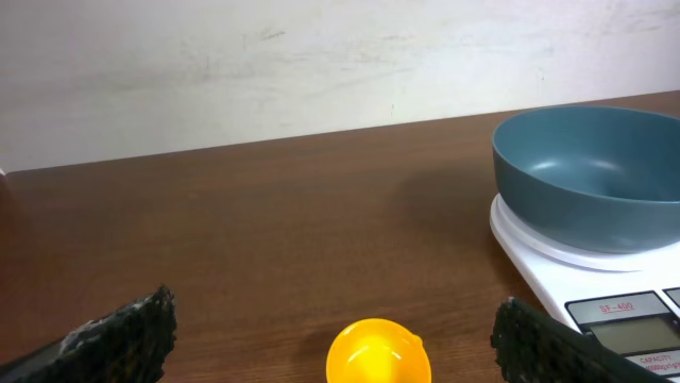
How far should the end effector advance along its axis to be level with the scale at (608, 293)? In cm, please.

12.3 cm

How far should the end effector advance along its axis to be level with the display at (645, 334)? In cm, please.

9.2 cm

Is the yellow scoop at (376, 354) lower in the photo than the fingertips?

yes

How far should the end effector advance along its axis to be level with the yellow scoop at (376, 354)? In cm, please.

9.2 cm

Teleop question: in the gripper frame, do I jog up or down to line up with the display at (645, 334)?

down

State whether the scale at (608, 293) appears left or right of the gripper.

right

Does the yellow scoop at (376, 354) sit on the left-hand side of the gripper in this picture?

no

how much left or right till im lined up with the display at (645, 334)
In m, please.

0.203 m right

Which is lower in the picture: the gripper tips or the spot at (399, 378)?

the spot at (399, 378)

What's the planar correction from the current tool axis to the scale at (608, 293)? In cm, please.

19.8 cm right; 10.5 cm down

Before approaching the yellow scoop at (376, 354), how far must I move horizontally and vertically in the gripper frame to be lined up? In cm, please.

2.5 cm right; 13.1 cm down

